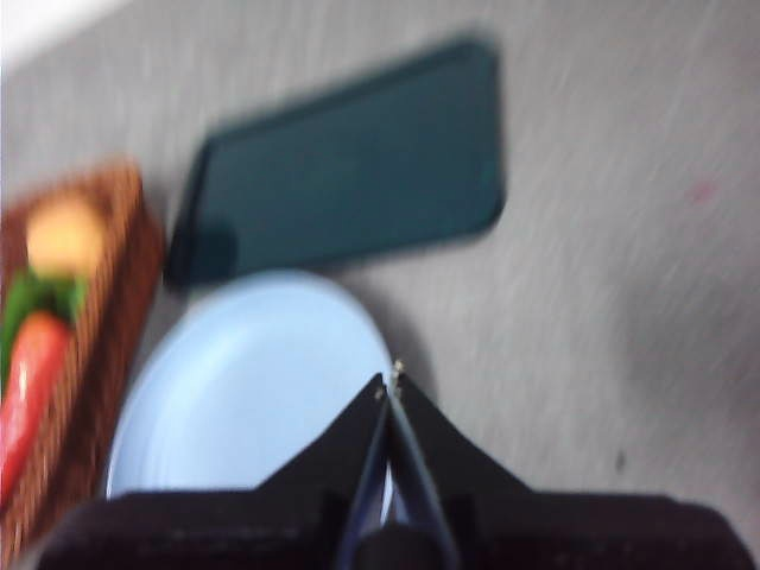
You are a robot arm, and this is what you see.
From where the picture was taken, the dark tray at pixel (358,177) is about 361 mm away.
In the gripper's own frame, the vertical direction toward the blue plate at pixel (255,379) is down.
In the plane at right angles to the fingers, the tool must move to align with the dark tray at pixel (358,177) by 22 mm left and 8 mm up.
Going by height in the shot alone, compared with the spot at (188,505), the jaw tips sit higher.
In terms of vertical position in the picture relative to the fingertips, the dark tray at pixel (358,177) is further up.
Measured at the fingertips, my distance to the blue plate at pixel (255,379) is 237 mm.
